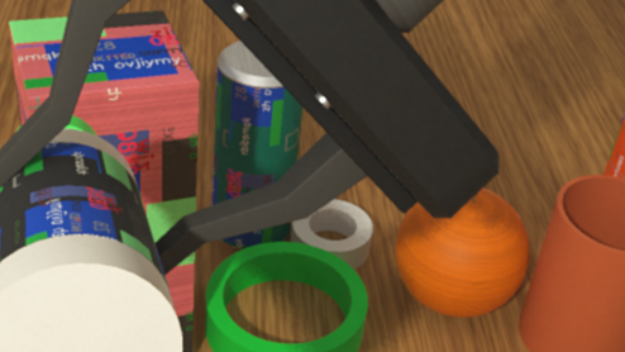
<question>What is the true 3D distance from the can near (252, 134) to the mug near (606, 285)? Tell me briefly.</question>
<answer>Just about 0.222 metres.</answer>
<question>Need depth of the can near (252, 134) from the camera. Answer in a sentence.</question>
<answer>That's 0.562 metres.</answer>
<question>Which of these is closer to the viewer: the spot at (127, 170) or the mug near (606, 285)? Answer in a sentence.</question>
<answer>The spot at (127, 170) is in front.</answer>
<question>What is the distance between the camera and the spot at (201, 166)? Answer in a sentence.</question>
<answer>The spot at (201, 166) sits about 0.691 metres away.</answer>
<question>How far from the camera would you say the spot at (624, 303) is? Tell me briefly.</question>
<answer>Close to 0.518 metres.</answer>
<question>camera to the spot at (478, 299) distance pls
Tell me briefly.</question>
<answer>Roughly 0.551 metres from the viewpoint.</answer>
<question>Looking at this photo, is the spot at (285, 25) farther from the camera than the spot at (429, 274)?</question>
<answer>no</answer>
